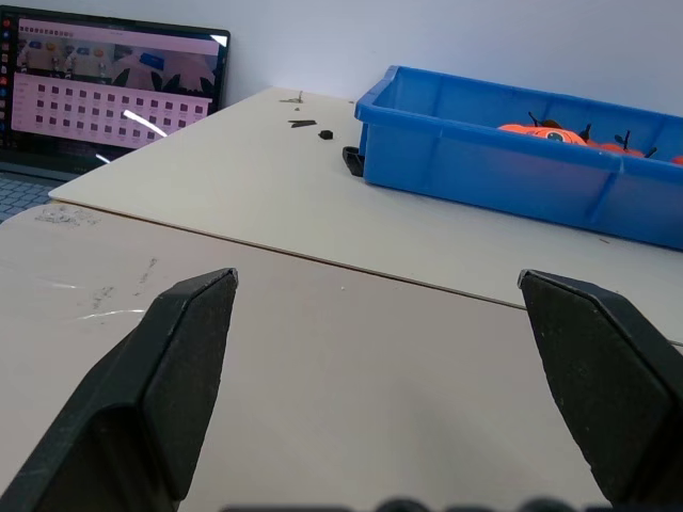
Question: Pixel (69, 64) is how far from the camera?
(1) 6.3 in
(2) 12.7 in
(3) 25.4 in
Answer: (3) 25.4 in

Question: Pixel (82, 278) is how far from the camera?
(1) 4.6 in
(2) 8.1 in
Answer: (2) 8.1 in

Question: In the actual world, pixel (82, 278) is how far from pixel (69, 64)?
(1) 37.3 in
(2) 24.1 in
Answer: (2) 24.1 in

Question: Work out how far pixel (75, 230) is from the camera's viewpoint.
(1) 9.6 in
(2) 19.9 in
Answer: (1) 9.6 in

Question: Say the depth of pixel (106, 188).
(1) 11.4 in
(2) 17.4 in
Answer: (1) 11.4 in

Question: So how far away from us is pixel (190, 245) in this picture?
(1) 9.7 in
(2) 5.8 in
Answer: (1) 9.7 in

